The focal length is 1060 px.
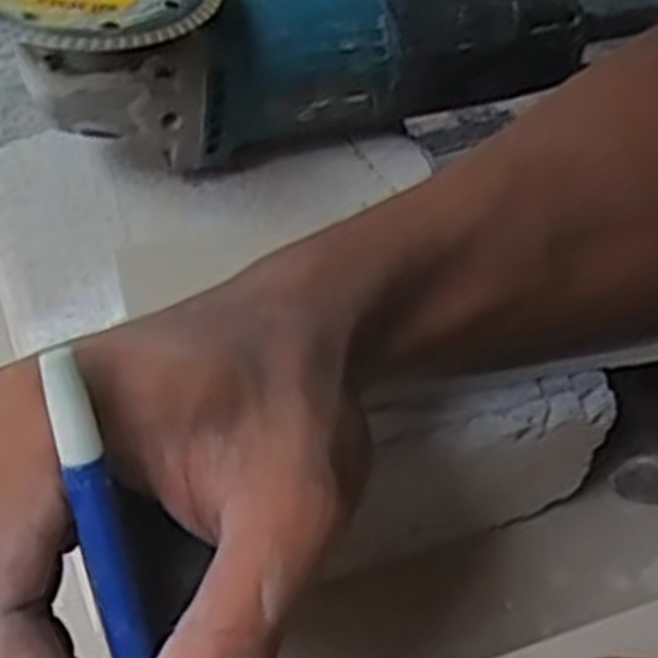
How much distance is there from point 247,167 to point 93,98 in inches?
3.25

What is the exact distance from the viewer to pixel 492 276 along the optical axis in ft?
1.060

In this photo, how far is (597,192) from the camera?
342 mm

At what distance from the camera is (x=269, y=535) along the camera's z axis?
0.232m

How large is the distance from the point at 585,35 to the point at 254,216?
176mm

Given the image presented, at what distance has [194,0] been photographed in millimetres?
387

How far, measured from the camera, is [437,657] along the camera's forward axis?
39.2 cm

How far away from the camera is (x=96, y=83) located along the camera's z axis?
386mm

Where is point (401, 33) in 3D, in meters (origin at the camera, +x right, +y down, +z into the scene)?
(0.030, -0.122, 0.439)

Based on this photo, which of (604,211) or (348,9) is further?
(348,9)

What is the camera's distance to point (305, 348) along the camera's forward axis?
262 mm

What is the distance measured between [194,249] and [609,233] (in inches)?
6.22

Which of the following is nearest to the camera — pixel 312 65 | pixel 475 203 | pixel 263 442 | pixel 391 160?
pixel 263 442

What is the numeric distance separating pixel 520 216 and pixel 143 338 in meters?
0.135

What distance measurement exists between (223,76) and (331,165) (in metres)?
0.077

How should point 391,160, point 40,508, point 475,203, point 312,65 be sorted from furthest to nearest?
1. point 391,160
2. point 312,65
3. point 475,203
4. point 40,508

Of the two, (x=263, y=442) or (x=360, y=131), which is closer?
(x=263, y=442)

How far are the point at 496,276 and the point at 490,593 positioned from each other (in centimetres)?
14.7

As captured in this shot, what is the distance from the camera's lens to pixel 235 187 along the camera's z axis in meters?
0.448

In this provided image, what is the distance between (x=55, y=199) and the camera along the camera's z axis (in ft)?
1.412

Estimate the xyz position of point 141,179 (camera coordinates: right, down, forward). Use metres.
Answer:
(-0.079, -0.063, 0.444)

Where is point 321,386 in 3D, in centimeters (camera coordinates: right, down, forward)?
(-0.2, 1.4, 25.9)
